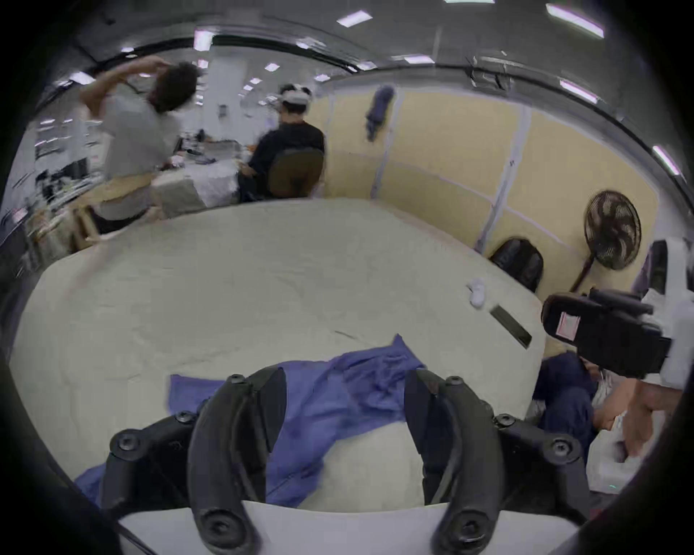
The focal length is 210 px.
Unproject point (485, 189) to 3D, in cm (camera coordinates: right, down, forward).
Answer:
(82.2, -53.2, 97.5)

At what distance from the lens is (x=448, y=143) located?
3.497 feet

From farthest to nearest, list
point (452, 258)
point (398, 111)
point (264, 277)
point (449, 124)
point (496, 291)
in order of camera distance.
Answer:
point (398, 111), point (449, 124), point (452, 258), point (496, 291), point (264, 277)

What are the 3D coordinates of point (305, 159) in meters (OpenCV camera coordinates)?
(-0.251, -0.713, 1.083)

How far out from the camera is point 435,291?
0.54 metres

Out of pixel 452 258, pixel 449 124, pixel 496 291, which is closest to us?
pixel 496 291

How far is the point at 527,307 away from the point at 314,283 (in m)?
0.77

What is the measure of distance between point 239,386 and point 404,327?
1.256ft

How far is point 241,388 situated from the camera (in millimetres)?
74

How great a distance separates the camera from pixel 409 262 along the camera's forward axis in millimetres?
643

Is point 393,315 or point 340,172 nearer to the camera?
point 393,315

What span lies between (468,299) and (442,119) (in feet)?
4.23

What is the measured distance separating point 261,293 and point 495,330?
593mm

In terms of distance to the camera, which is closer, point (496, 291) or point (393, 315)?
point (393, 315)

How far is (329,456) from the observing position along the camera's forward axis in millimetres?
202

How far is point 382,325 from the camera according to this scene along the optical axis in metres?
0.41

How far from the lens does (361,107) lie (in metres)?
1.52

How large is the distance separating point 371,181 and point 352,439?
71.76 inches

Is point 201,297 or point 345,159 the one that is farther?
point 345,159

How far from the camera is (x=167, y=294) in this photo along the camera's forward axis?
1.144 feet

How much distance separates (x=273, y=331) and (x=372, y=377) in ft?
0.64

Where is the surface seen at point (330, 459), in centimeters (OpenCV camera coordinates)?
(-2.2, 23.5, 19.8)

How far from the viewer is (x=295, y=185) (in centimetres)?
123.7
